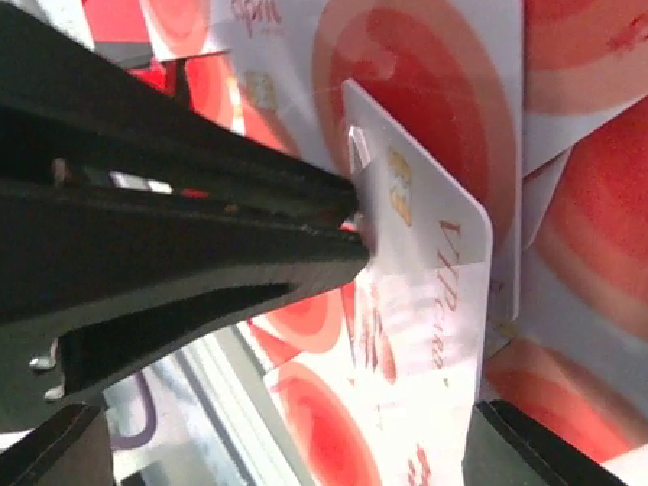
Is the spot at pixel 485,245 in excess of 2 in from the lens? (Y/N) Y.
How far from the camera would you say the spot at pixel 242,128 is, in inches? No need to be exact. 7 in.
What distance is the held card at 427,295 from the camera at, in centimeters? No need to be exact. 12 cm.
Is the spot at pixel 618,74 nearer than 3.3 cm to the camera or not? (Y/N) N.
